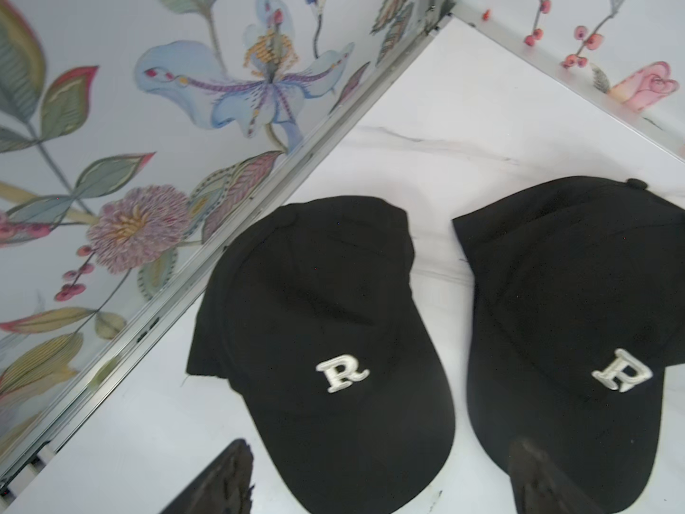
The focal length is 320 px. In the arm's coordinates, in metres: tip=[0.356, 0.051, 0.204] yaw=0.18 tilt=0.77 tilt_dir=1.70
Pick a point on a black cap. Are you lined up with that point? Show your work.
Black cap: pixel (603, 271)
Where the gripper would land if lowered straight down: (375, 410)
Error right in the picture ≈ 0.153 m
Error up in the picture ≈ 0.086 m
Picture right, in the arm's axes = (cos(yaw), sin(yaw)) = (cos(0.18), sin(0.18)) = (0.984, 0.179)
Picture up, in the arm's axes = (-sin(yaw), cos(yaw)) = (-0.179, 0.984)
Move = error right × picture right + error up × picture up = 0.153 × (0.984, 0.179) + 0.086 × (-0.179, 0.984) = (0.135, 0.112) m
Goal = tip + move = (0.356, 0.051) + (0.135, 0.112) = (0.491, 0.163) m
Distance to move = √(0.135² + 0.112²) = 0.175 m
Lined up (within 0.02 m)? 0.175 ≥ 0.02, so no
